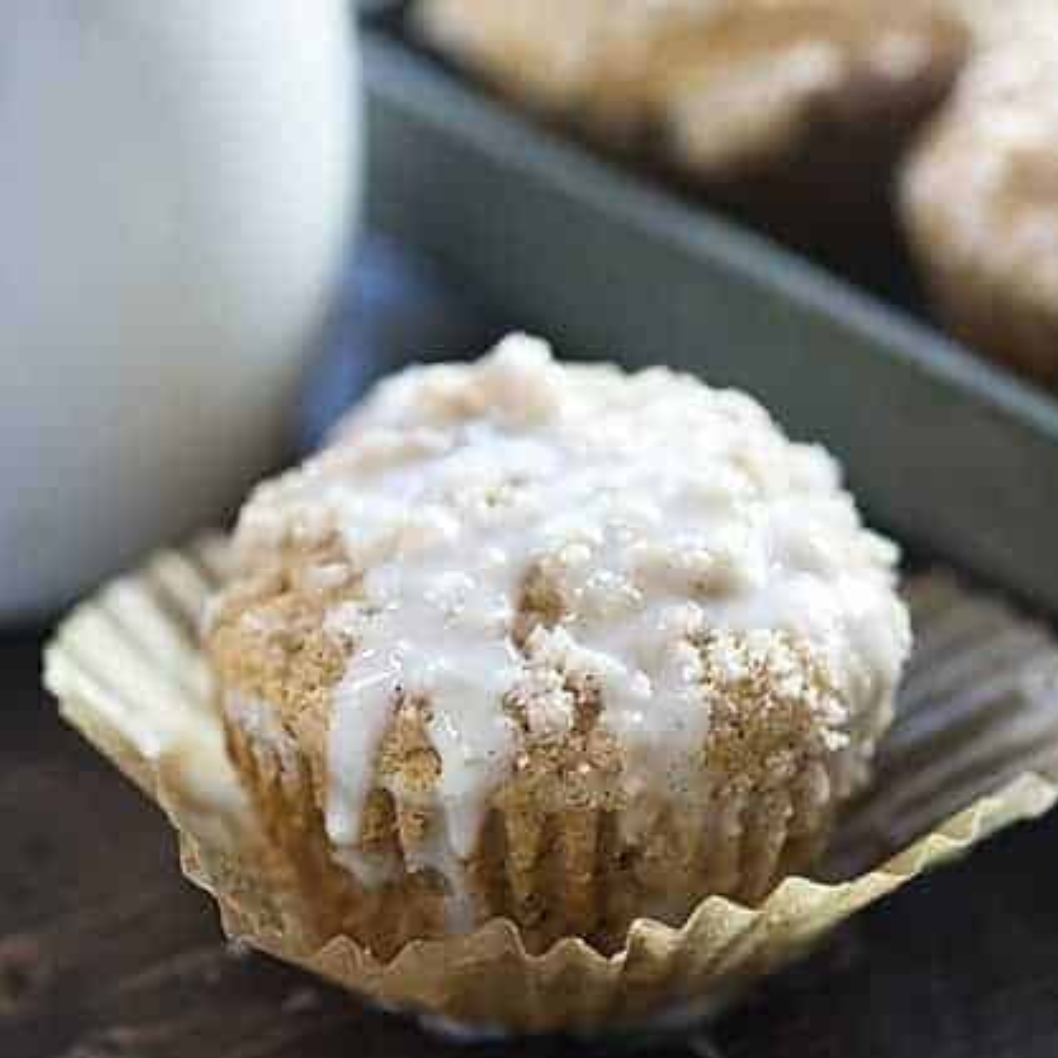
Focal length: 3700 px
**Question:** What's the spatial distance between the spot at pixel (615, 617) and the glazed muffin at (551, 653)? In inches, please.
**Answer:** approx 0.3 inches

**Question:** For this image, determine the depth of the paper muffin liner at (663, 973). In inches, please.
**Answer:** The camera is 14.6 inches from the paper muffin liner at (663, 973).

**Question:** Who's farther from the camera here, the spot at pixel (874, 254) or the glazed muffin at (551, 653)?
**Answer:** The spot at pixel (874, 254), by depth.

